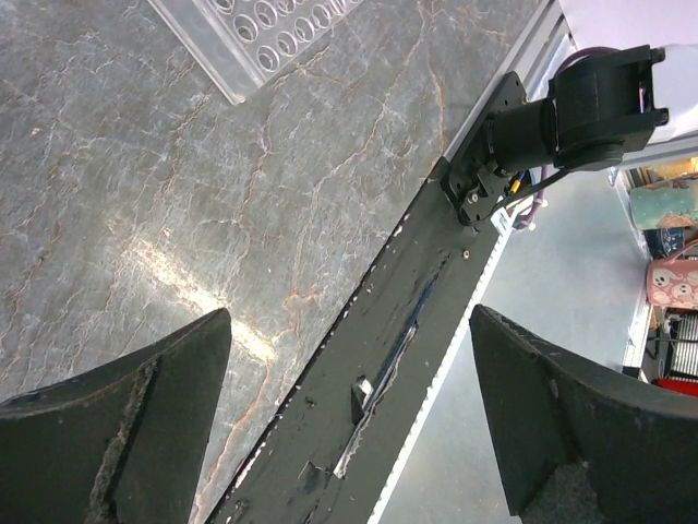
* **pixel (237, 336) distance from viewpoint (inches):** 10.1
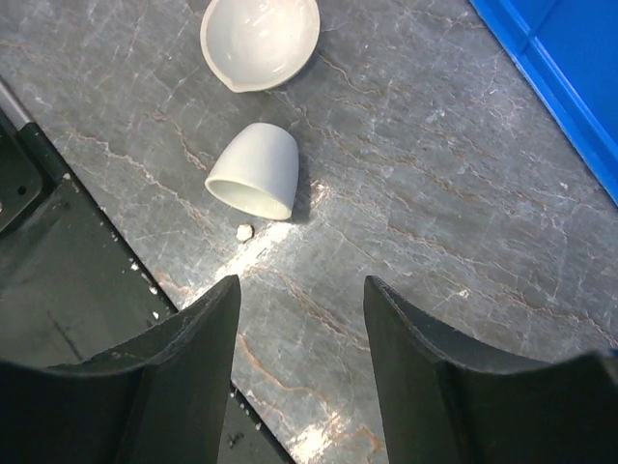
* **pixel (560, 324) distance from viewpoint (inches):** 7.1
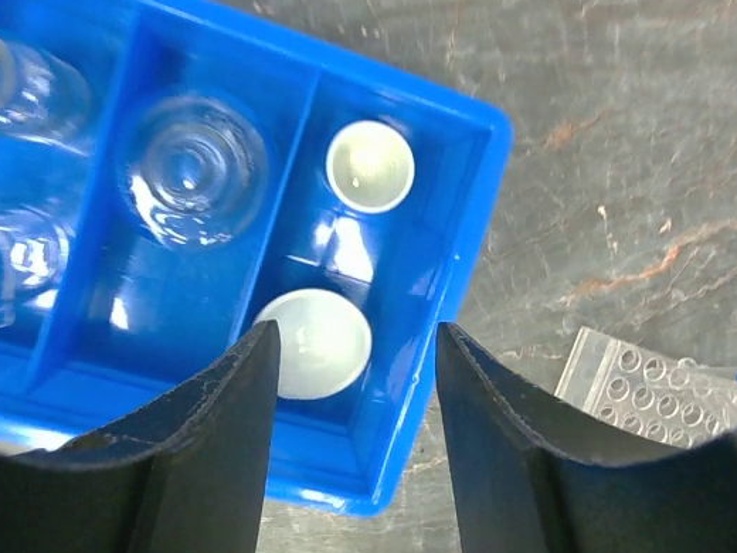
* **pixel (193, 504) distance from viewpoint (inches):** 2.9
